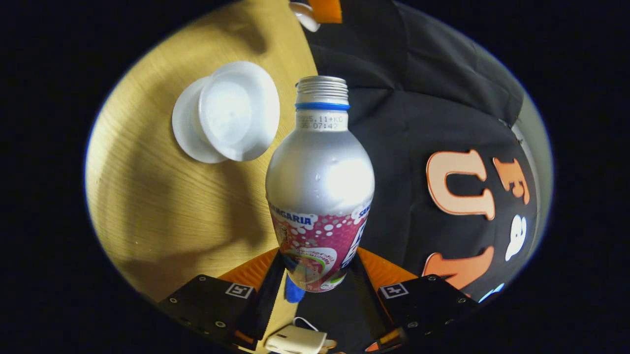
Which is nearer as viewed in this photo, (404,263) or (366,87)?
(404,263)

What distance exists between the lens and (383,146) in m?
0.593

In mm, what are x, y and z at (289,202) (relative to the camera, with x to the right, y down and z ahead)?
(-13, 12, 75)

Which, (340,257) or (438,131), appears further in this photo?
(438,131)

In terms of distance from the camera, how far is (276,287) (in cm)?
9.3

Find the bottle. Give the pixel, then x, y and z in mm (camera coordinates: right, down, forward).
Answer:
(320,172), at (2, -4, 70)

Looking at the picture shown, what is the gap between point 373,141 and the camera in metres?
0.616

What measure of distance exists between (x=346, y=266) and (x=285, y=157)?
0.110m

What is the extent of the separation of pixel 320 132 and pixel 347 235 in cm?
6.6

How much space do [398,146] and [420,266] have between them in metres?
0.511

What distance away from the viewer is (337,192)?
0.233 feet

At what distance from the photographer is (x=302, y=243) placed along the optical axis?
0.281 ft

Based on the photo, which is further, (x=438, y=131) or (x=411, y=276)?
(x=438, y=131)

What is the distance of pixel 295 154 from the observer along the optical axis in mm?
74

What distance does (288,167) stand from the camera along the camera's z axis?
0.242ft

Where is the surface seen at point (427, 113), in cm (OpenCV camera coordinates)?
(53.7, -37.1, 55.4)

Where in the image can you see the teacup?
(239, 110)

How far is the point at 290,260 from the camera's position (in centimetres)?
10.5

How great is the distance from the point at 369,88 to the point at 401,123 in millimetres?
271
